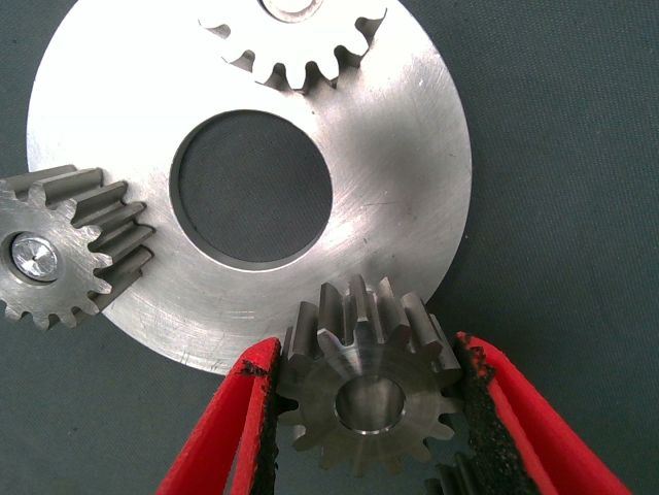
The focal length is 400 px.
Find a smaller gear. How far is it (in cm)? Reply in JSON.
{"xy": [72, 250], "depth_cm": 9.7}
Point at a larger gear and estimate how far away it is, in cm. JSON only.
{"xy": [369, 360], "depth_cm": 8.1}
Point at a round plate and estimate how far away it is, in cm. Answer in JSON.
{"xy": [134, 74], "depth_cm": 11.1}
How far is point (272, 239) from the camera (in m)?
0.132
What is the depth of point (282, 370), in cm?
8.4
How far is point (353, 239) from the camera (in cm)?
12.6
